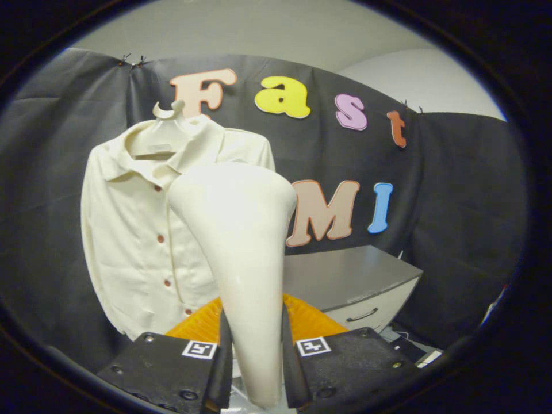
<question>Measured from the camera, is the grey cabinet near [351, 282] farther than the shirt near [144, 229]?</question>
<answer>Yes</answer>
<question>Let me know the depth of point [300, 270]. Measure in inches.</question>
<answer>20.7 inches</answer>
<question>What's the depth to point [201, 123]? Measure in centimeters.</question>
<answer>29.4 centimeters</answer>
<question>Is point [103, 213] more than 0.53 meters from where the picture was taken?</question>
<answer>No</answer>
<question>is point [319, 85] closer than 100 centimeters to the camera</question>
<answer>Yes</answer>
